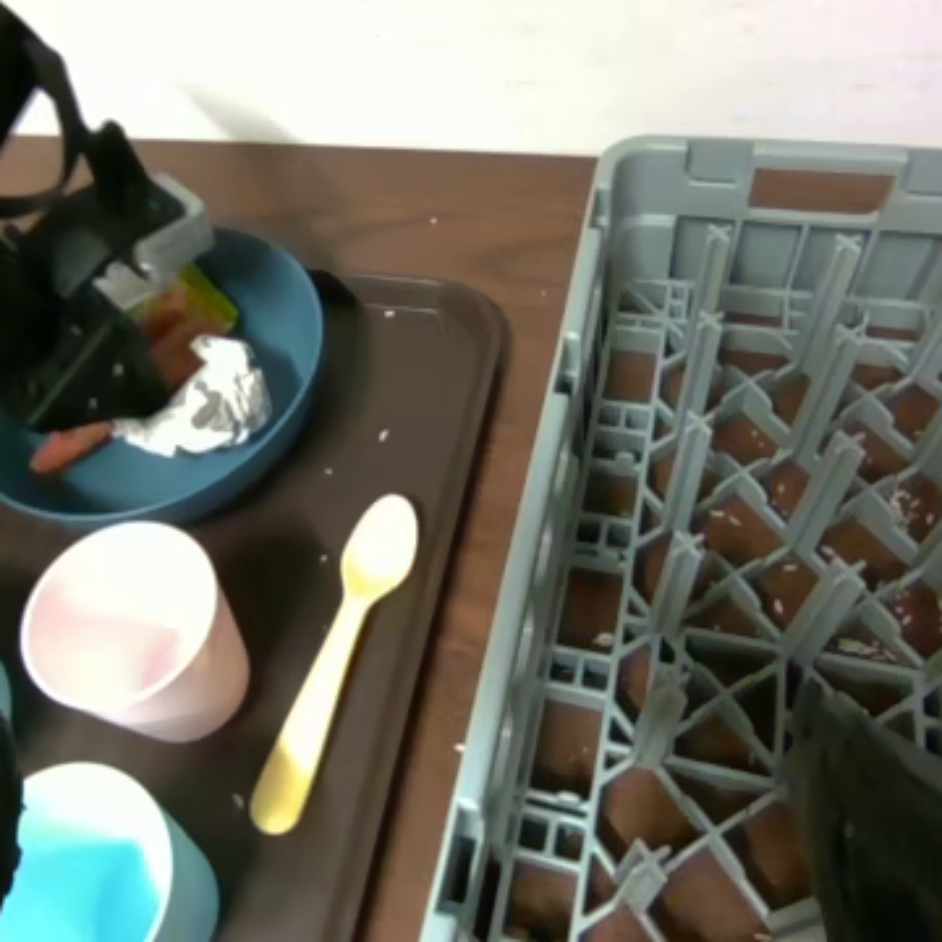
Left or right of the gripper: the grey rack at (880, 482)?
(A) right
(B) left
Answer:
(A) right
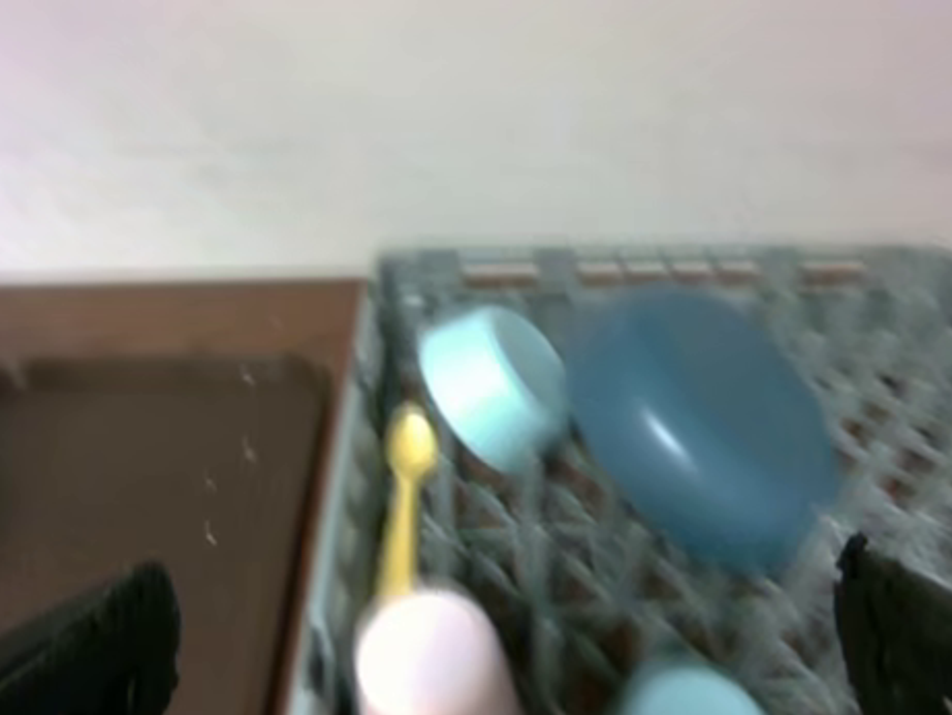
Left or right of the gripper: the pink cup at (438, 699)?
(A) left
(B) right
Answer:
(A) left
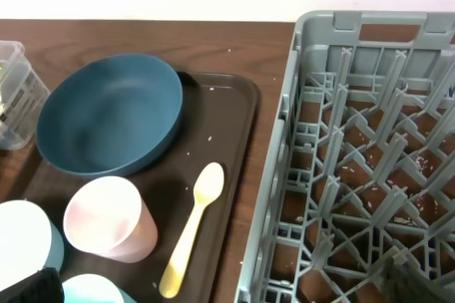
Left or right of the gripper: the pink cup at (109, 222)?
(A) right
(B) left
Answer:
(B) left
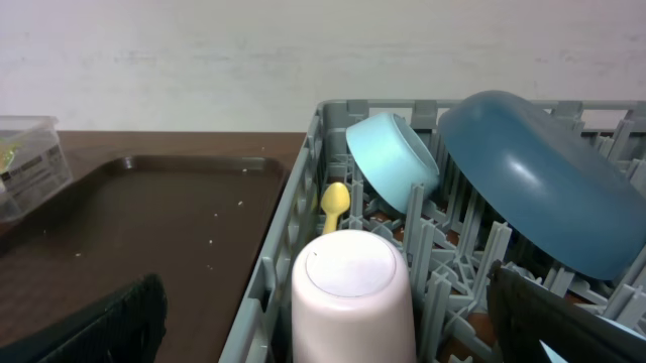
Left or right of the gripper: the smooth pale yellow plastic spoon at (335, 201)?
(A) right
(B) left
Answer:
(A) right
